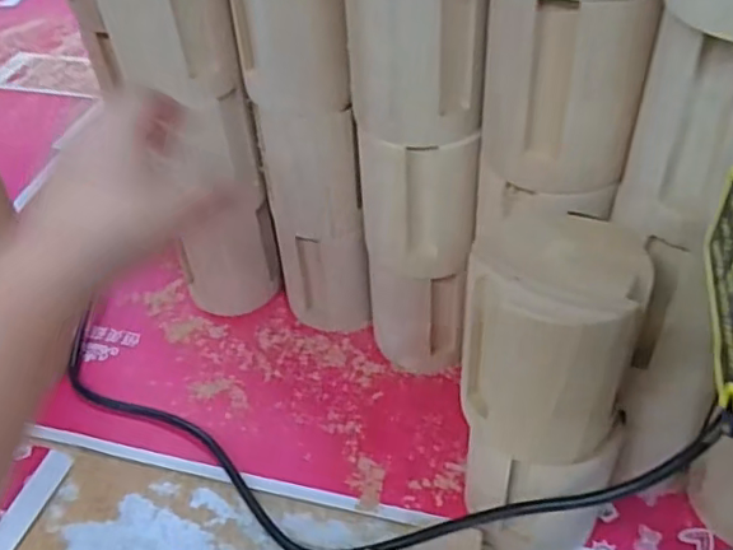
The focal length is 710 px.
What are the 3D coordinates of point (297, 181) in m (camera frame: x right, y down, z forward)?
(-0.046, -0.062, 0.470)

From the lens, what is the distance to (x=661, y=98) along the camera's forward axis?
11.84 inches

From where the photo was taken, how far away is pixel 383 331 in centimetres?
53.1

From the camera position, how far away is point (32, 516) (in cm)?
45.0

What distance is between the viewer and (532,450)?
34.9 centimetres

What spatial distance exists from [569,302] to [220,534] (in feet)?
0.886

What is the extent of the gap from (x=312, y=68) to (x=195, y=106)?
88mm

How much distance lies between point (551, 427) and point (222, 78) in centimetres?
28.5

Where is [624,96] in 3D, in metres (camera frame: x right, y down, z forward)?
(0.116, -0.080, 0.319)

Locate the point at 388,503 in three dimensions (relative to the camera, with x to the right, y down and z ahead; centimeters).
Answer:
(1.4, 14.4, 44.7)

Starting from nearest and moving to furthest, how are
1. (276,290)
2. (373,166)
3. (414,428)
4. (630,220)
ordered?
1. (630,220)
2. (373,166)
3. (414,428)
4. (276,290)

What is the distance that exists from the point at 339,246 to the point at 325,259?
0.72 inches

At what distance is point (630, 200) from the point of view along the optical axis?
0.345 meters

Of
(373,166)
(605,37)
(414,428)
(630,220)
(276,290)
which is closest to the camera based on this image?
(605,37)

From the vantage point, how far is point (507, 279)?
309 millimetres

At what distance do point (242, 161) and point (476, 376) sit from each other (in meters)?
0.229

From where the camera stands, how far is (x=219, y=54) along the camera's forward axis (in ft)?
1.418

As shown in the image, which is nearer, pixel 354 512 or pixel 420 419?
pixel 354 512

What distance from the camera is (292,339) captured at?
1.829 feet

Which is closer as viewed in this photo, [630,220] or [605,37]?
[605,37]

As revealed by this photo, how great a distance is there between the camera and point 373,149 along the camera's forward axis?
16.14 inches

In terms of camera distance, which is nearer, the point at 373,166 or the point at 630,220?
the point at 630,220

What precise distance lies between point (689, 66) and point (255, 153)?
0.291 meters
